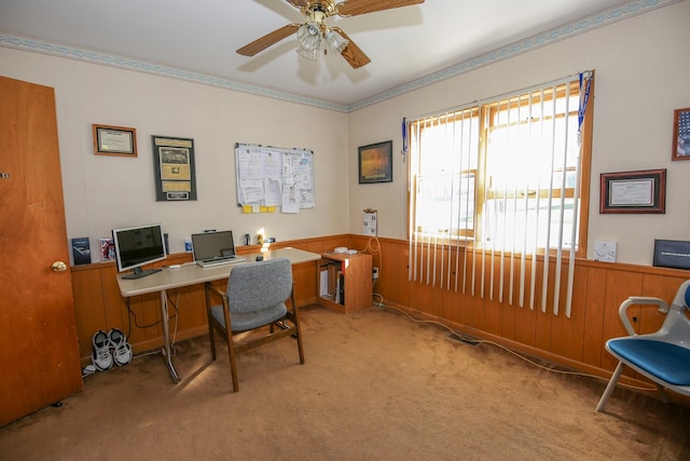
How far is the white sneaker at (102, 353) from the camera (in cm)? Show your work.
Opposite edges: (98, 330), (104, 370)
Physical size parallel to the image plane ≈ 32.3 cm
Apparent size = √((104 - 98)² + (370 - 330)²) = 40 px
Focal length ≈ 310 px
Depth = focal length · physical size / apparent size = 310 · 32.3 / 40 = 250.3 cm
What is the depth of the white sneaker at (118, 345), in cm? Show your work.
Opposite edges: (114, 328), (124, 365)
Physical size parallel to the image plane ≈ 31.7 cm
Apparent size = √((124 - 114)² + (365 - 328)²) = 38 px
Depth = focal length · physical size / apparent size = 310 · 31.7 / 38 = 258.6 cm
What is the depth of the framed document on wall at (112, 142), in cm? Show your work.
Opposite edges: (93, 139), (136, 141)
Physical size parallel to the image plane ≈ 36.6 cm
Apparent size = √((136 - 93)² + (141 - 139)²) = 43 px
Depth = focal length · physical size / apparent size = 310 · 36.6 / 43 = 263.9 cm
